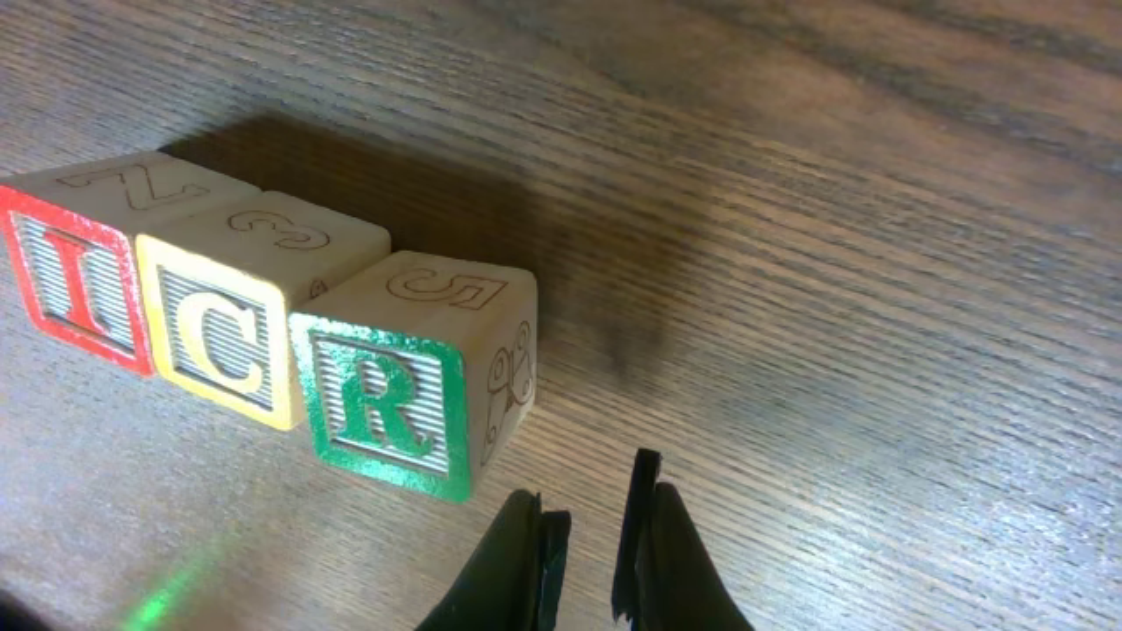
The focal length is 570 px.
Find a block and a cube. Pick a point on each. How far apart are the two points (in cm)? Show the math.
Block: pixel (414, 342), depth ~ 8.1 cm
Cube: pixel (255, 255), depth ~ 9.2 cm
Difference in the image plane ~ 3.2 cm
Depth difference = 9.2 - 8.1 = 1.1 cm
Straight-line distance = sqrt(difference in the image plane**2 + depth difference**2) = sqrt(3.2**2 + 1.1**2) = 3.4 cm
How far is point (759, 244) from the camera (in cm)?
8.9
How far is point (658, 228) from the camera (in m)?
0.09
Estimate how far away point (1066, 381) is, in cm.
8.4
